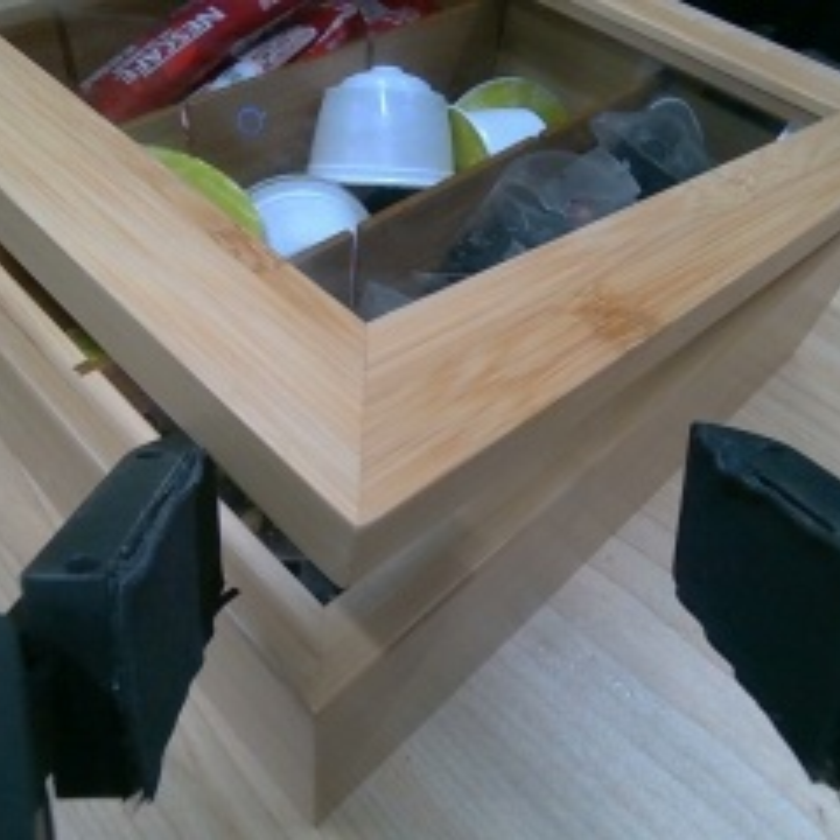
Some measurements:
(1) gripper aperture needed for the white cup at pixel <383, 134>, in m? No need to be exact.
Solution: around 0.04 metres
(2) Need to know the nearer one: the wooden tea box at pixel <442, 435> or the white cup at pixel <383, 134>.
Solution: the wooden tea box
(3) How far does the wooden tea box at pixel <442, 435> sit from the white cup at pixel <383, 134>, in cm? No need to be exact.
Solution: around 16 centimetres
